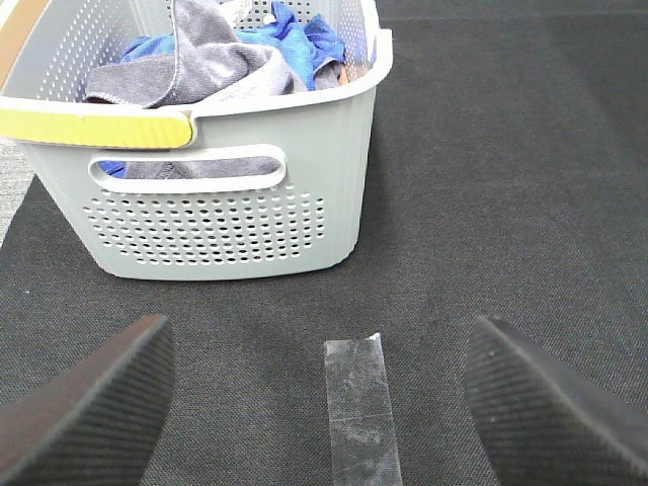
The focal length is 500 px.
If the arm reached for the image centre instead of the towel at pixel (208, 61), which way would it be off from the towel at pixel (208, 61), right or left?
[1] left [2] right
2

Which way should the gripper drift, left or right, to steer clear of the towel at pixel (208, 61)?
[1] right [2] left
1

